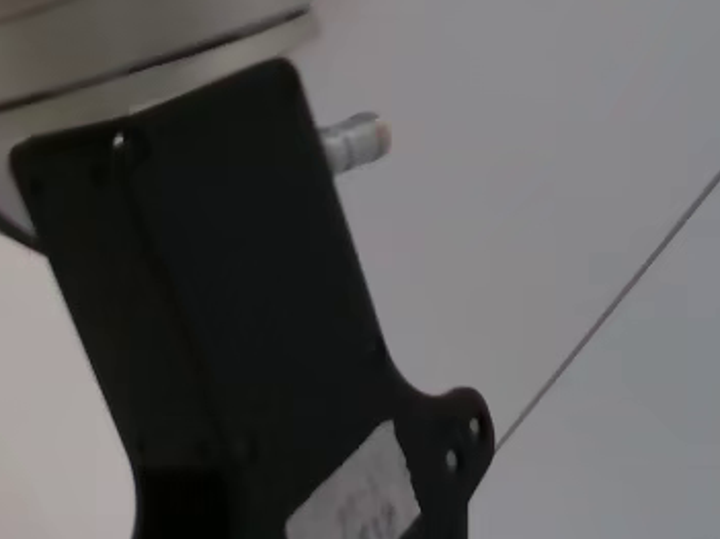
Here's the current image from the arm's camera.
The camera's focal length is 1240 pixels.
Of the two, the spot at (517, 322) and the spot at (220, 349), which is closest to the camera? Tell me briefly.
The spot at (220, 349).
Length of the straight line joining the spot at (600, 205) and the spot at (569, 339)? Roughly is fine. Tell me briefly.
I'd say 6cm.
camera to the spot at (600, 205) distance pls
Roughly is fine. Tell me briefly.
It's 53cm away.
